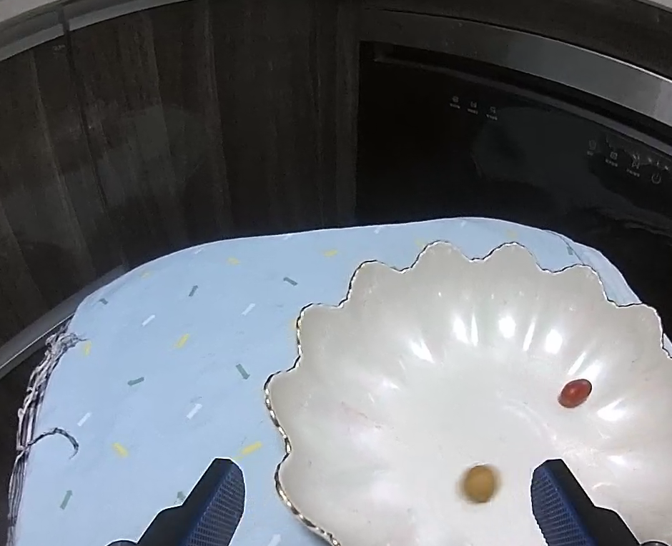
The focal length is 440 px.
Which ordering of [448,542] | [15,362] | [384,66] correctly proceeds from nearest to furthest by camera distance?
[448,542], [15,362], [384,66]

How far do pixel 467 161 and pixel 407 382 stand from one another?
0.383m

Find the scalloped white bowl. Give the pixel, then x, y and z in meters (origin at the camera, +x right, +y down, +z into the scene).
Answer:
(665, 507), at (0.198, 0.134, 0.180)

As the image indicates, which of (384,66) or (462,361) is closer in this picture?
(462,361)

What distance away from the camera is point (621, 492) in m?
0.215

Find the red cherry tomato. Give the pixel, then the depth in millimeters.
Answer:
(574, 394), 276 millimeters

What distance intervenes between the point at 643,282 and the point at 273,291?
0.441 m

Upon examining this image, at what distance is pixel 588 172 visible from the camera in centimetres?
45.4

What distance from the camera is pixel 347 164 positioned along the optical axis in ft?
2.451

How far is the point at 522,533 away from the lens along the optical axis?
8.26 inches

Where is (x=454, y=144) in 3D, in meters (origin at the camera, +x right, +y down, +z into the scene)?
(0.159, -0.184, 0.583)

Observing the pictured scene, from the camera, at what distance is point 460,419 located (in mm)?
283

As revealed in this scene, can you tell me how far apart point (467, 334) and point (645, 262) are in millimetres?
300

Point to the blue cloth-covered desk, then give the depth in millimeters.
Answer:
(165,362), 342 millimeters

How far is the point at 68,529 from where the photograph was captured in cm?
22.1

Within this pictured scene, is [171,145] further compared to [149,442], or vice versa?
[171,145]

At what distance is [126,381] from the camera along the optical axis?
0.325m

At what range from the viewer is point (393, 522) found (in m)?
0.223

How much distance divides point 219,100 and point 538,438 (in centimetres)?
53.7

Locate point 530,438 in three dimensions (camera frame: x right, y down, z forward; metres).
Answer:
(0.133, 0.111, 0.264)

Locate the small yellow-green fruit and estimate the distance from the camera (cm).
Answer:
(479, 482), 23.2 cm
